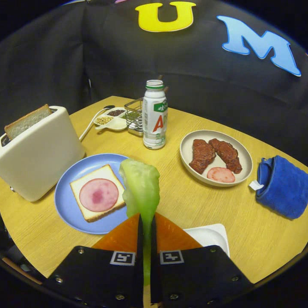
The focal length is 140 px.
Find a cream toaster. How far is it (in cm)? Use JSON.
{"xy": [39, 152], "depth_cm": 22.8}
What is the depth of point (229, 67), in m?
0.357
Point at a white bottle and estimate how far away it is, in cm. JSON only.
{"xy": [154, 114], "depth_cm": 30.4}
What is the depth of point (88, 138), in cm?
44.1
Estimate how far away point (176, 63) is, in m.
0.455
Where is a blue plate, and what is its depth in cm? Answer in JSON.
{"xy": [72, 214], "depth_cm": 22.9}
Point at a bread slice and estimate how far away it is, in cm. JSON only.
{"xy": [90, 213], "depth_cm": 22.3}
